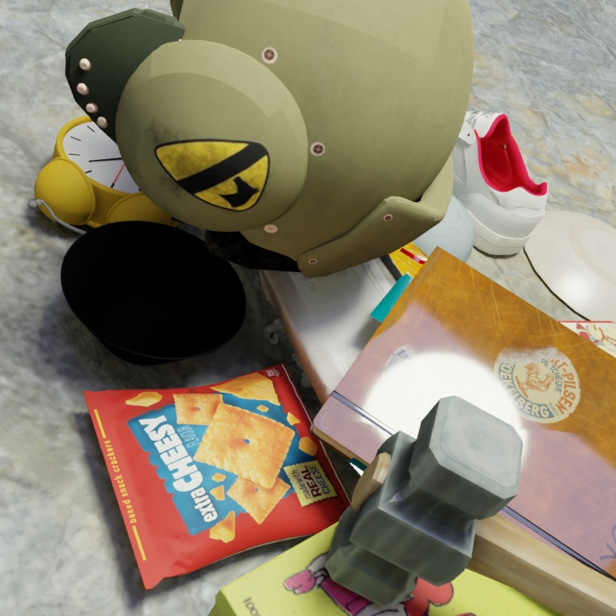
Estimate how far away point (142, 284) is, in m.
0.518
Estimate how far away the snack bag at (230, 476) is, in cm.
49.5
